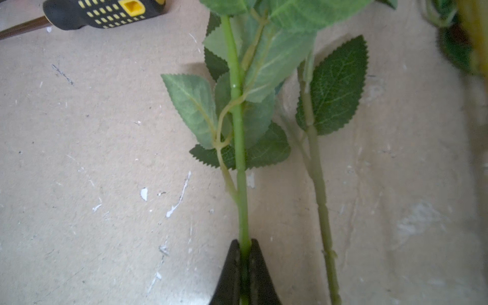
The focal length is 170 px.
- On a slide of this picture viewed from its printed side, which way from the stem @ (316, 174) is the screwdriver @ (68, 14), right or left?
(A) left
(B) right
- (A) left
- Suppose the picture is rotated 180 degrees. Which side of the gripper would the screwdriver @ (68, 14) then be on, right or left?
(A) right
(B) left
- (A) right
